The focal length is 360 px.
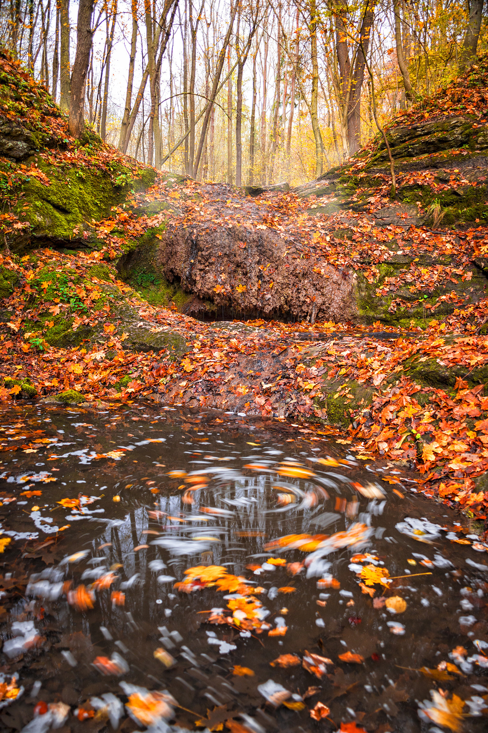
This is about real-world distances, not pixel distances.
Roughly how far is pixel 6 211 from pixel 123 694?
386 inches

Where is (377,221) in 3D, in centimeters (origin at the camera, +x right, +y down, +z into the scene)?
(400, -434, 1090)

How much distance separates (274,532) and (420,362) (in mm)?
3291

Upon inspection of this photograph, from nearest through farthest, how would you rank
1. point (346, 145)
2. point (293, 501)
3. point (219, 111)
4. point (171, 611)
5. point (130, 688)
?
point (130, 688), point (171, 611), point (293, 501), point (346, 145), point (219, 111)

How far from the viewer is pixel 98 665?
1690mm

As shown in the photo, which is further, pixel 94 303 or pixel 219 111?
pixel 219 111

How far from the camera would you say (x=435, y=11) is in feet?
54.7

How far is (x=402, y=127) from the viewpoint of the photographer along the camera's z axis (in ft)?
40.6

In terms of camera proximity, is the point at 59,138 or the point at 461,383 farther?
the point at 59,138

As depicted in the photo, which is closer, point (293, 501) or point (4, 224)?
point (293, 501)

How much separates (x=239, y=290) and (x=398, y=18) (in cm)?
1076

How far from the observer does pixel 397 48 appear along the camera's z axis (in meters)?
12.1

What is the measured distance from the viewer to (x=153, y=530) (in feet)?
8.99

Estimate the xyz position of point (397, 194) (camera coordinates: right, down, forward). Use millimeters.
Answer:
(4707, -5261, 11141)

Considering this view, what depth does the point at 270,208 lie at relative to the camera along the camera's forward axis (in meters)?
13.1

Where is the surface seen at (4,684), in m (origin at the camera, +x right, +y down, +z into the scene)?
(-1.03, 1.37, 1.57)

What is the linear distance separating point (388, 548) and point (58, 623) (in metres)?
2.14

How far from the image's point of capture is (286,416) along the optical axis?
5.84 m

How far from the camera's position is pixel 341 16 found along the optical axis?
10.6 metres

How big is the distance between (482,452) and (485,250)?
7467 mm

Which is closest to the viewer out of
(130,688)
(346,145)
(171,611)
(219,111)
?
(130,688)

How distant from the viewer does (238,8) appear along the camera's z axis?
16188 millimetres

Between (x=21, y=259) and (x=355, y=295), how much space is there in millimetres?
8265
